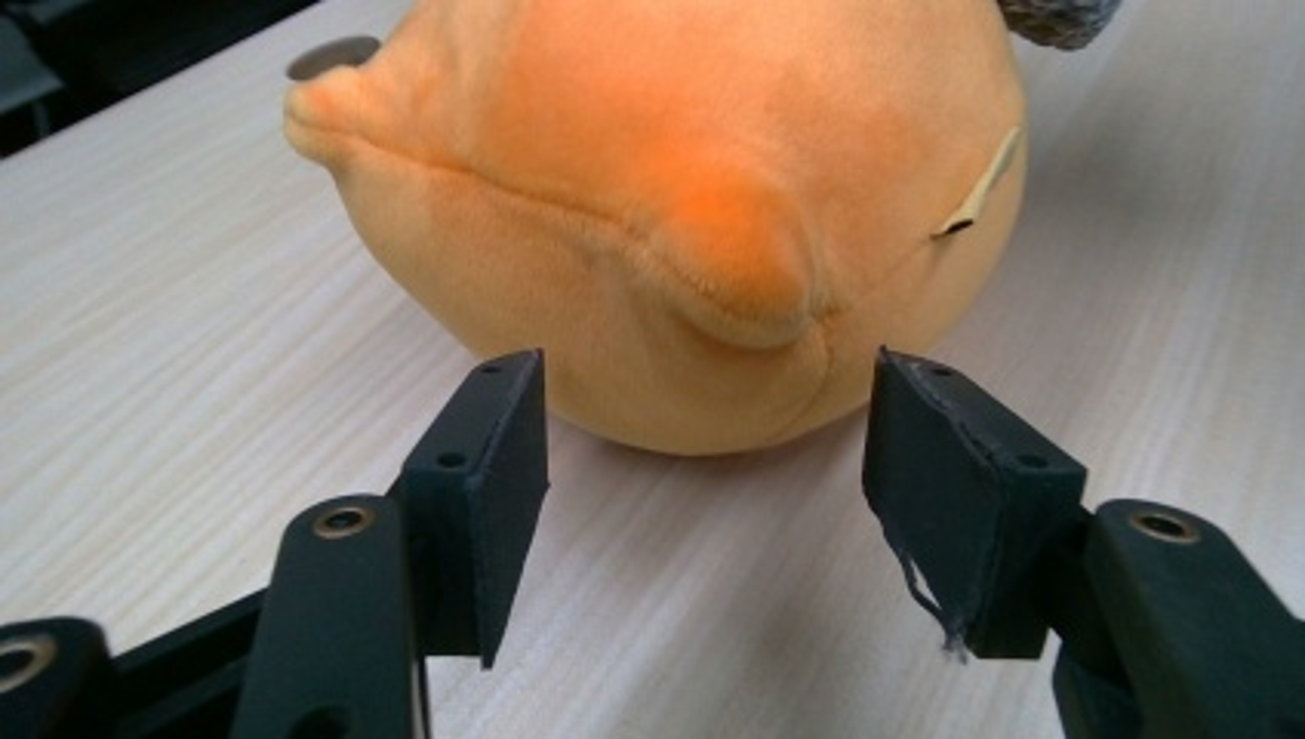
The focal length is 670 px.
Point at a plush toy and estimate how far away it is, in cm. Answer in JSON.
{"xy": [681, 192], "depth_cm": 9.8}
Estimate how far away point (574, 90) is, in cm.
9.8
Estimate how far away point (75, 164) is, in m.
0.31
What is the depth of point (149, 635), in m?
0.14
